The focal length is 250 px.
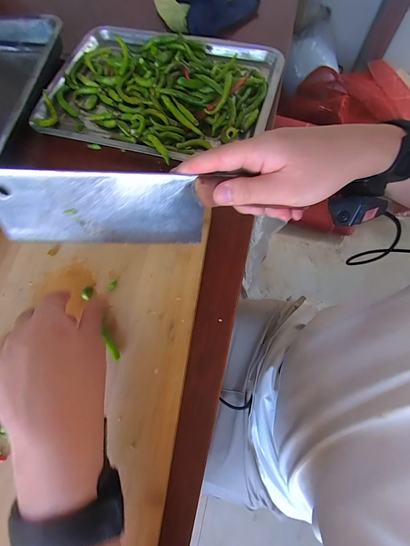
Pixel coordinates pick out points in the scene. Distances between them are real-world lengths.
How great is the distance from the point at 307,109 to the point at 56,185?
1242mm

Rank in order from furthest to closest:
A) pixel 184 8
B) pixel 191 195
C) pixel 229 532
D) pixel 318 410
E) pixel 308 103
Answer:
pixel 308 103
pixel 229 532
pixel 184 8
pixel 318 410
pixel 191 195

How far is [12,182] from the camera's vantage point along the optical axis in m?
0.210

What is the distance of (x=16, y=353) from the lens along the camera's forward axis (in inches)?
7.22

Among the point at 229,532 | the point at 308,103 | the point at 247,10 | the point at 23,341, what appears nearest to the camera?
the point at 23,341

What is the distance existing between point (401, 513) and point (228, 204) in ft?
0.817

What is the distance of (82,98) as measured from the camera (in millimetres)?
456

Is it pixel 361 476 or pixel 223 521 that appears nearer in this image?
pixel 361 476

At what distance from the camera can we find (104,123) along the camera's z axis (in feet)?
1.383

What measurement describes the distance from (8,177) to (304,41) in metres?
1.454

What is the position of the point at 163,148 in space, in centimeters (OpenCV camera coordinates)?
(-6.2, -18.4, 37.4)

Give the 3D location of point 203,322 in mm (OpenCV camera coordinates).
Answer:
(-2, 60, 306)

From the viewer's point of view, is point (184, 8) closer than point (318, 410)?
No

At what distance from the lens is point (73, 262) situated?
32.4 cm

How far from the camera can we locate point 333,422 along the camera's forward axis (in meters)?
0.251

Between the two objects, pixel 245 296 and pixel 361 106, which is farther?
pixel 361 106

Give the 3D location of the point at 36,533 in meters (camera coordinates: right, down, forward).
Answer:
(-0.097, 0.150, 0.145)

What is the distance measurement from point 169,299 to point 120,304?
58 millimetres

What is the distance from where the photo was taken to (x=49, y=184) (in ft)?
0.707

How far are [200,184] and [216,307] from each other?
0.502ft

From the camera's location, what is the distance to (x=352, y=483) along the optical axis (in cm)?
20.3

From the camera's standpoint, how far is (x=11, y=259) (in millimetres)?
331

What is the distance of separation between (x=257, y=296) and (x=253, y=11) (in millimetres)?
703
